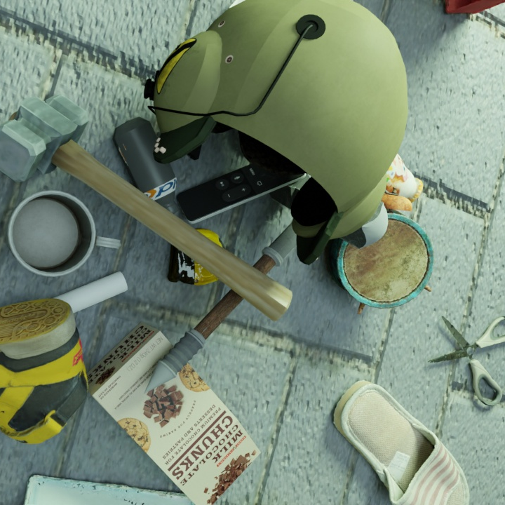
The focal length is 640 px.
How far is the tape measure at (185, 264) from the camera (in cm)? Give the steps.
Opposite edges: (197, 228), (197, 286)
Actual size across the line of sight ≈ 6.6 cm
Size in the image = 286 − 228 = 58 px
Distance = focal length × actual size ÷ size in the image = 640 × 6.6 ÷ 58 = 72.8 cm
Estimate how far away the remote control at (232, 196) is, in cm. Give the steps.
Opposite edges: (187, 220), (302, 174)
Actual size across the line of sight ≈ 14.1 cm
Size in the image = √((302 − 187)² + (220 − 174)²) = 124 px
Distance = focal length × actual size ÷ size in the image = 640 × 14.1 ÷ 124 = 72.8 cm
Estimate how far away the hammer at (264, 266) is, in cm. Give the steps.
Opposite edges: (151, 375), (387, 215)
Actual size across the line of sight ≈ 30.7 cm
Size in the image = √((387 − 151)² + (375 − 215)²) = 285 px
Distance = focal length × actual size ÷ size in the image = 640 × 30.7 ÷ 285 = 68.9 cm
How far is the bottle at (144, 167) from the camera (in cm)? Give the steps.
Opposite edges: (126, 121), (166, 207)
Actual size across the line of sight ≈ 10.4 cm
Size in the image = √((166 − 126)² + (207 − 121)²) = 95 px
Distance = focal length × actual size ÷ size in the image = 640 × 10.4 ÷ 95 = 70.1 cm
